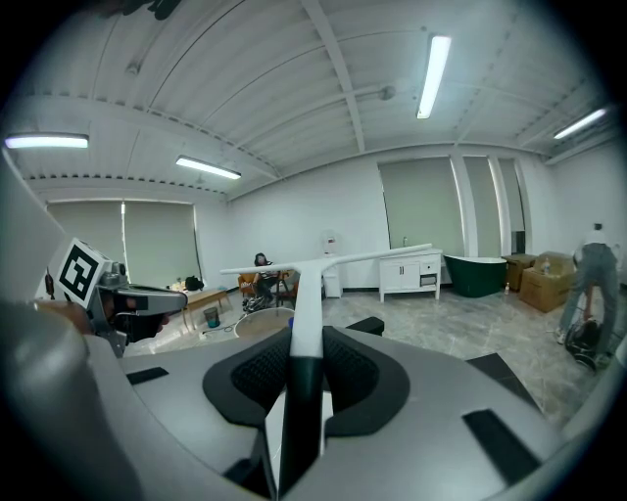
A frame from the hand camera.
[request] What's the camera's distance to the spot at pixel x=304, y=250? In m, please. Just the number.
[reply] 3.086
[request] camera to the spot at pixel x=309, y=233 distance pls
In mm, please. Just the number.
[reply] 2998
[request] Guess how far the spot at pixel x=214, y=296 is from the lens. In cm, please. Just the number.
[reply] 217.2
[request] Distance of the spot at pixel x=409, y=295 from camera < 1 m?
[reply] nope
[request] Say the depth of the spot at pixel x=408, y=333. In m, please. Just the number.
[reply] 1.329
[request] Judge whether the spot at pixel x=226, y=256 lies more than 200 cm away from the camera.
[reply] yep
